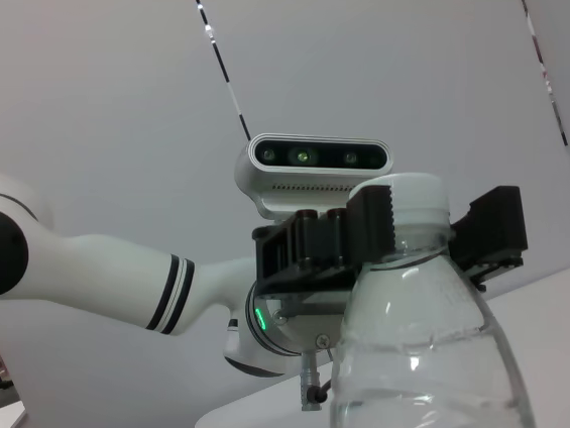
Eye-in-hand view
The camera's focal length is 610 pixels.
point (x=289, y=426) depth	27 in.
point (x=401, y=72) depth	32 in.
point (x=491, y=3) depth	32 in.
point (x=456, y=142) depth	33 in.
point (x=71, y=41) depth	30 in.
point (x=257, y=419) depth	29 in.
